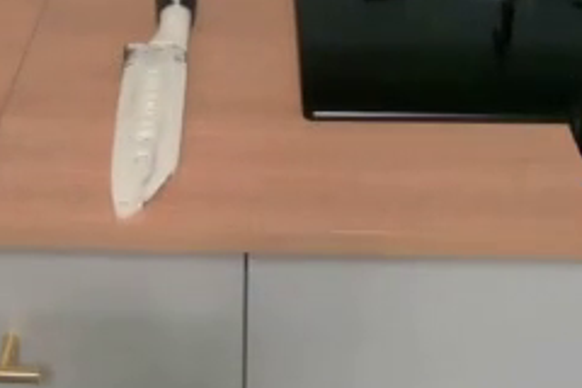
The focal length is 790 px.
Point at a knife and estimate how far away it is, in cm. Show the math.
Position in the image: (146, 139)
Edge pixels: (122, 84), (183, 91)
Apparent size = √((183 − 122)² + (91 − 84)²) = 61 px
Real size ≈ 3.5 cm
Distance from the camera = focal length × real size / apparent size = 790 × 3.5 / 61 = 45.3 cm
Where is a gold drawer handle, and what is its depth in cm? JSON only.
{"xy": [8, 372], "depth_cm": 54.1}
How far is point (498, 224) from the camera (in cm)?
40.9
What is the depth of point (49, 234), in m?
0.425
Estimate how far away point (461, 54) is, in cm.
50.3
